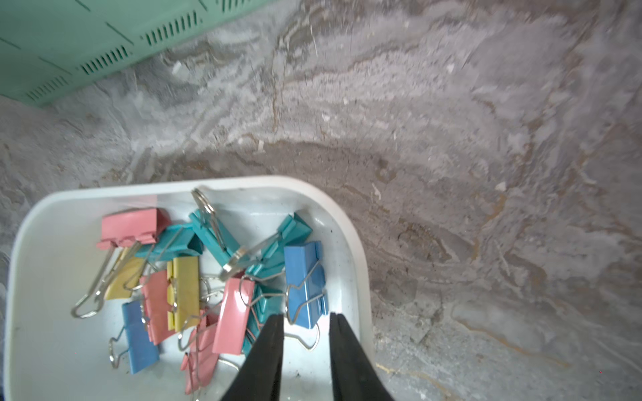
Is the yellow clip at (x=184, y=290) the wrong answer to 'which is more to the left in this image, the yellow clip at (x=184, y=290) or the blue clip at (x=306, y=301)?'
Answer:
no
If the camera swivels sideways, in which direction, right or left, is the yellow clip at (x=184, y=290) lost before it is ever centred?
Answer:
right
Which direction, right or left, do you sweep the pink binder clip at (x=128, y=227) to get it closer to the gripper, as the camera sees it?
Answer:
right
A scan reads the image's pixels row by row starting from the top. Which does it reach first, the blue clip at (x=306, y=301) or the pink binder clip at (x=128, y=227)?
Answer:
the pink binder clip
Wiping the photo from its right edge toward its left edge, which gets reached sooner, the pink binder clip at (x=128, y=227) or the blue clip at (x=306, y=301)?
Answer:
the blue clip
